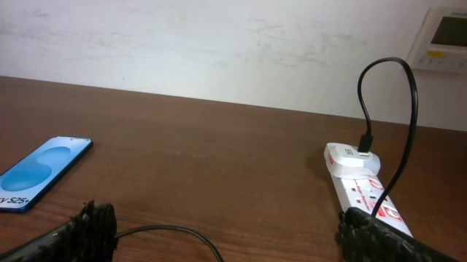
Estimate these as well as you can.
Tell me the gap between the fingertips and the phone. A rough figure will do.

36 cm

